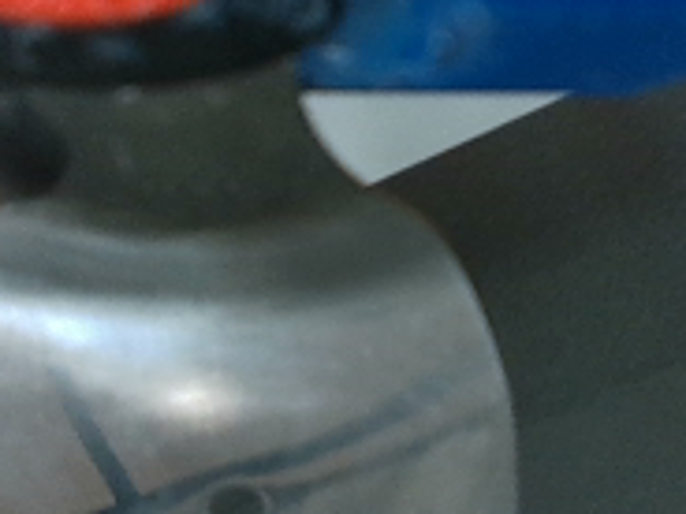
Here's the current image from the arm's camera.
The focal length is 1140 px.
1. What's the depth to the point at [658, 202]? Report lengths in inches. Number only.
16.0
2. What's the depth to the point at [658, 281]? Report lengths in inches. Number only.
15.1
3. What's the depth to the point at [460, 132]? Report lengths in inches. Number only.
9.1
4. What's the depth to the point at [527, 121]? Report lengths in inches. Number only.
18.5
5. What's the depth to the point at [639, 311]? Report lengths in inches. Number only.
14.9
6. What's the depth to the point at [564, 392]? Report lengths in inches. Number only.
14.5
